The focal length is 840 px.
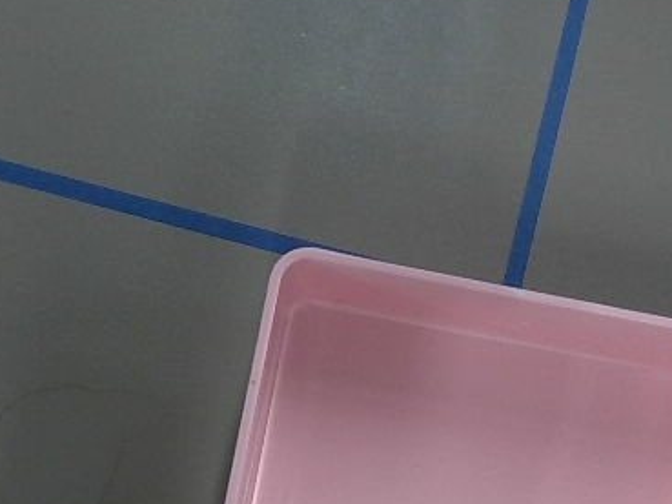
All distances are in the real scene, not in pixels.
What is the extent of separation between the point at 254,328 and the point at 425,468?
0.362 ft

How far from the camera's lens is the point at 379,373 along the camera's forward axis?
0.419 m

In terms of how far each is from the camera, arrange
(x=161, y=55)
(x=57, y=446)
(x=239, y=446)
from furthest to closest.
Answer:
1. (x=161, y=55)
2. (x=57, y=446)
3. (x=239, y=446)

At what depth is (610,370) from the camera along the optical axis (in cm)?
43.0

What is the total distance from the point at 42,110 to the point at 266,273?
13.9 cm

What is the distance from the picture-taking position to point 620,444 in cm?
42.6

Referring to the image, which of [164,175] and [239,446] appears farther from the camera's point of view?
[164,175]

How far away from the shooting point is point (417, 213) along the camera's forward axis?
17.13 inches

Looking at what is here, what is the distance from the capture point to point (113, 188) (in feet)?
1.389

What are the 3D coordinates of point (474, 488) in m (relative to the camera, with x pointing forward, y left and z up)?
(0.416, -0.069, -0.118)

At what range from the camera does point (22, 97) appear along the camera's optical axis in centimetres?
42.6

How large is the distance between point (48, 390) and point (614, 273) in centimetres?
29.3

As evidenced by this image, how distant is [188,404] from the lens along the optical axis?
16.19 inches

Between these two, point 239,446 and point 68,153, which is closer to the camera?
point 239,446

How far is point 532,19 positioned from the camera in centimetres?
45.6

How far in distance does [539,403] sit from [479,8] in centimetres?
21.0

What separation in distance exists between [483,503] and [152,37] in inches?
11.40

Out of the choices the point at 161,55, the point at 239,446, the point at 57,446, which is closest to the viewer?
the point at 239,446

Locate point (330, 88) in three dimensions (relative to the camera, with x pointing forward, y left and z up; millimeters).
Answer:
(441, 3, 85)

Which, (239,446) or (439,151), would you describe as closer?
(239,446)

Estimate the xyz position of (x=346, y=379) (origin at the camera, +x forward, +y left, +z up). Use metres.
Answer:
(0.417, -0.005, -0.064)

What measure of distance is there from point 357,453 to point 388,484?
0.022 m

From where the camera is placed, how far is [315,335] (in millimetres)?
419
